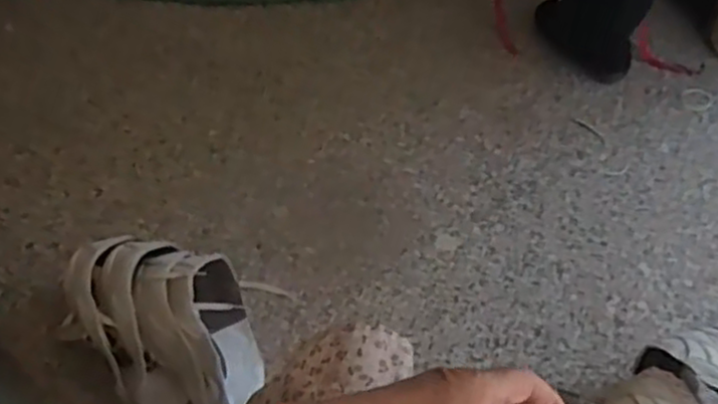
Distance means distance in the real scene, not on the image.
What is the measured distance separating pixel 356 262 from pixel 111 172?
1.434 ft

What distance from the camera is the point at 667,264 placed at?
1.076 metres

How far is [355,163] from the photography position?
1.205m

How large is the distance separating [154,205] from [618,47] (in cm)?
85.0

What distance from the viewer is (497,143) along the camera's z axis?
124.6 centimetres

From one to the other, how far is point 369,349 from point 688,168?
37.31 inches

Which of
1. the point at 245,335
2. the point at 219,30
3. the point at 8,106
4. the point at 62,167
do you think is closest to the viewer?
the point at 245,335

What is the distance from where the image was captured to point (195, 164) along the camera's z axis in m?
1.204

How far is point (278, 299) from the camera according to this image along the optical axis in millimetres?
1022

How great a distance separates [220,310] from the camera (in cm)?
97.6

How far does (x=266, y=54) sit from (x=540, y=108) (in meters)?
0.514

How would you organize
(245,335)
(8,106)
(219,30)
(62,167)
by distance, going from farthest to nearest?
(219,30)
(8,106)
(62,167)
(245,335)

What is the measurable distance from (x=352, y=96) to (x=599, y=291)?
0.543 m

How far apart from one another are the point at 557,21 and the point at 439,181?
0.426 meters

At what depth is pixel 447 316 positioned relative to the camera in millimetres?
1005

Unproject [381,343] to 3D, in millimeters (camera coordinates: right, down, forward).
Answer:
(14, 88, 450)

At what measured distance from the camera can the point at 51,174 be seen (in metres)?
1.174

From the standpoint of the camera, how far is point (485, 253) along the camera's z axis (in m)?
1.083

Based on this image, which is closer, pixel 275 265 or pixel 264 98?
pixel 275 265

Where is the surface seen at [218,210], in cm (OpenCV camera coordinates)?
(-21.6, 1.5, 113.3)

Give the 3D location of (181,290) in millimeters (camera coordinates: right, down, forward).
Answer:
(-210, 106, 863)

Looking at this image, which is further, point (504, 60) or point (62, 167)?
point (504, 60)
